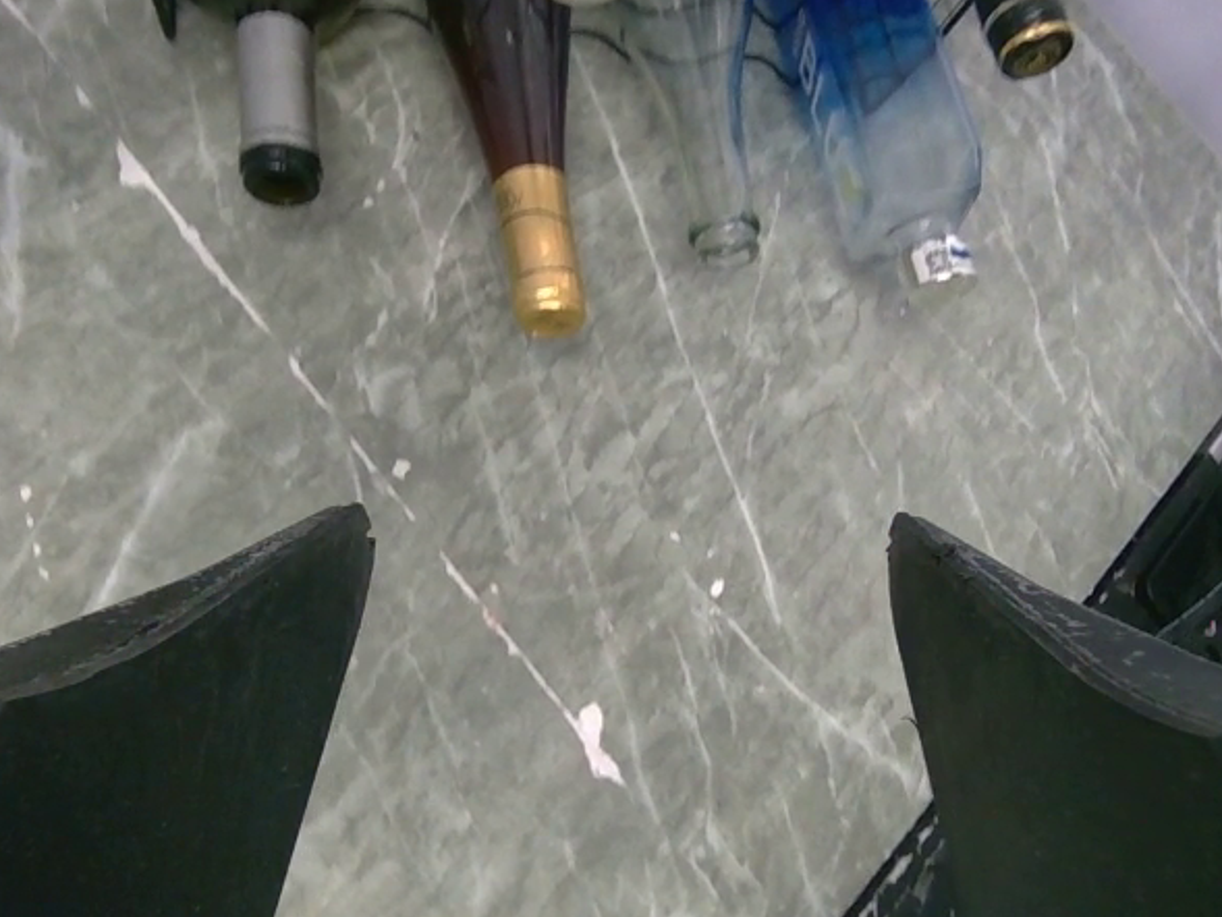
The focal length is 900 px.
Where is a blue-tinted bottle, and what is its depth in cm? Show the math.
Location: (857, 36)
Endpoints: (811, 122), (954, 70)
Size in pixels = √((954 − 811)² + (122 − 70)²) = 152 px
True size ≈ 7.1 cm
Distance from the camera = focal length × true size ÷ size in pixels = 900 × 7.1 ÷ 152 = 42.0 cm
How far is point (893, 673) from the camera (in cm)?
40.8
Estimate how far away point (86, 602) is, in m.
0.307
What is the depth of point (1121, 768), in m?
0.074
